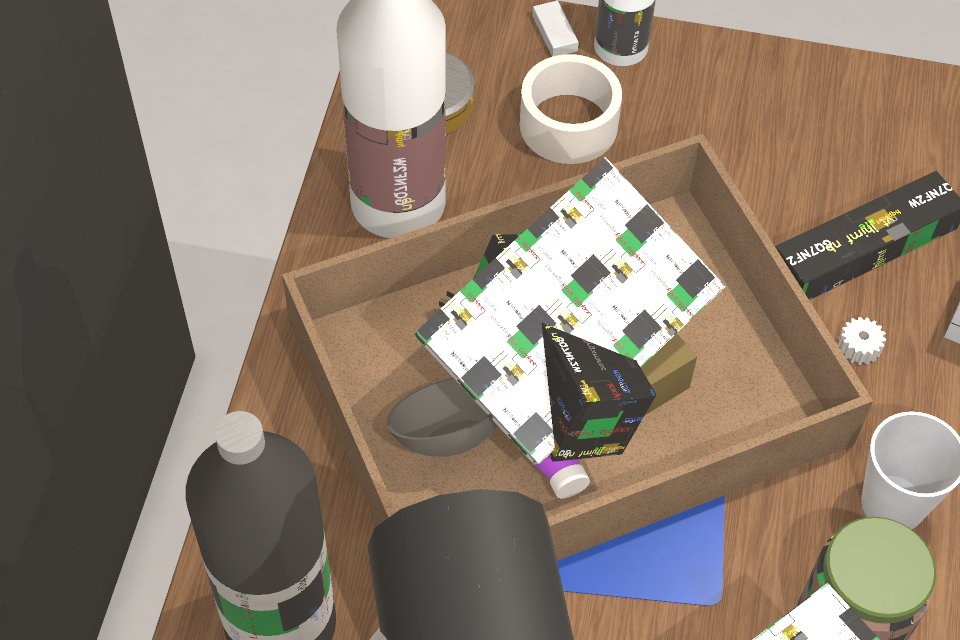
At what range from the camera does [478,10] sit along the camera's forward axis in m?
1.66

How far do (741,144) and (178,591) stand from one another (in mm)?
673

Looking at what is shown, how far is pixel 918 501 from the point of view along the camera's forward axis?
128.2cm

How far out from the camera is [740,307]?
146.5cm

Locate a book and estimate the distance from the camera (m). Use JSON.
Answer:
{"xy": [574, 288], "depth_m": 1.309}

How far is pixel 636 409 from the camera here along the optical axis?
1.29m

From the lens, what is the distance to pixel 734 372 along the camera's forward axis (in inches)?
56.24

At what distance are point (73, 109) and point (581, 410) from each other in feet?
2.60

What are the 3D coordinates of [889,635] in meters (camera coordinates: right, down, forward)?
(0.296, 0.228, 1.188)

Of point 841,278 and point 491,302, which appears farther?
point 841,278

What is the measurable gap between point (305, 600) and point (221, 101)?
167.4cm

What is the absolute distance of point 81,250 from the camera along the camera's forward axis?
1.89 meters

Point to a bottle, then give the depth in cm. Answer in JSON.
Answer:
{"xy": [261, 534], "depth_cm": 107.8}

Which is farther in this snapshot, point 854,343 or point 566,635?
point 854,343

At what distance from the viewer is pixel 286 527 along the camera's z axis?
1.08 metres

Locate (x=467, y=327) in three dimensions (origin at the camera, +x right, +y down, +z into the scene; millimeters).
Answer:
(-10, 6, 1298)

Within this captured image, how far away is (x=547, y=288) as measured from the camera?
130.7 centimetres

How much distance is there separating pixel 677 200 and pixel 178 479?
1.08 m

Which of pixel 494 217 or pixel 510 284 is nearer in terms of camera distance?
pixel 510 284
